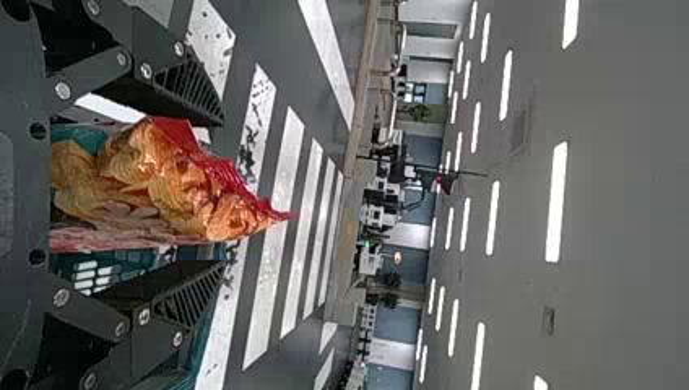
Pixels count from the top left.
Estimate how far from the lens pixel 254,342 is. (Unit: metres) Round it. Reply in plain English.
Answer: Pixel 254,342 sits 3.01 metres from the camera.
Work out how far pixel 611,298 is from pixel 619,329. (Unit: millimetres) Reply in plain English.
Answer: As the crow flies, pixel 611,298 to pixel 619,329 is 231 millimetres.
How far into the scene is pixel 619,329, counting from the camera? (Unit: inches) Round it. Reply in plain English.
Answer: Pixel 619,329 appears at a camera distance of 97 inches.
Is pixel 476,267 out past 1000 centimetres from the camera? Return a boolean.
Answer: false
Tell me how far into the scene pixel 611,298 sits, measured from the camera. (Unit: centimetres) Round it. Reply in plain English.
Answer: Along the camera's viewing axis, pixel 611,298 is 260 centimetres out.
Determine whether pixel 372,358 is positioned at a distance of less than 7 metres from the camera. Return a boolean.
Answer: false
